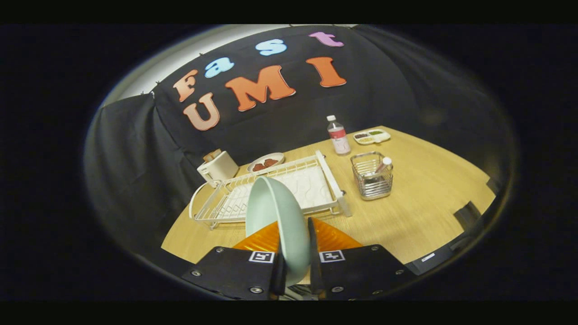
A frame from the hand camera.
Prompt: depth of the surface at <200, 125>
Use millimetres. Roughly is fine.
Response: 802 millimetres

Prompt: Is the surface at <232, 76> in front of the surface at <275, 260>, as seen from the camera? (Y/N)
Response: N

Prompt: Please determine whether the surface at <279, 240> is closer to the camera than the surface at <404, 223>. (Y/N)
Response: Y

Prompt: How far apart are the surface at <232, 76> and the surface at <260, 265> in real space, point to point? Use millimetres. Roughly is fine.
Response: 924 millimetres

